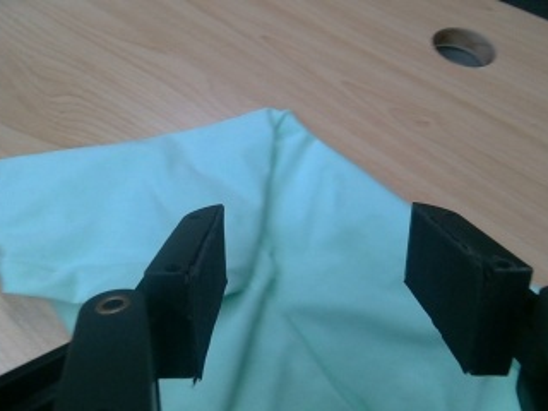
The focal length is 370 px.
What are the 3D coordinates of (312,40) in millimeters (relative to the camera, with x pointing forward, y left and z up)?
(287, -30, 128)

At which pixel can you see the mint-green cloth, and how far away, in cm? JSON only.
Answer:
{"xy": [262, 257], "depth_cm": 18.8}

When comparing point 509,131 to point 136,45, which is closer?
point 509,131

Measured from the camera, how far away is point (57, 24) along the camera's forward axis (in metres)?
0.28

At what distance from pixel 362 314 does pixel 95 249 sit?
5.34 inches

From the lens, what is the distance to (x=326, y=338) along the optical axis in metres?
0.17

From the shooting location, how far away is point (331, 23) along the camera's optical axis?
30.0 centimetres

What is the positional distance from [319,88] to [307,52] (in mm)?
40

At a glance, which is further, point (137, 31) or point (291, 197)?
point (137, 31)

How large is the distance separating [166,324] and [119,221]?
0.14 meters

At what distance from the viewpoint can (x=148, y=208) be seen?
7.95 inches

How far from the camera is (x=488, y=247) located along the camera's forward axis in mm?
75

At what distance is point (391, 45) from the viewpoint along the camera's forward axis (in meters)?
0.29

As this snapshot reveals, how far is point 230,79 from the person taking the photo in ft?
0.85

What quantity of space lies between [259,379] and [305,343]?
25 mm

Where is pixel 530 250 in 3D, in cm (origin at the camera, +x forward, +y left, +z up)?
(19.7, -13.9, -2.5)

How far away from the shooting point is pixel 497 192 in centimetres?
21.7

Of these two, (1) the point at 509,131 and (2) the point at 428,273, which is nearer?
(2) the point at 428,273
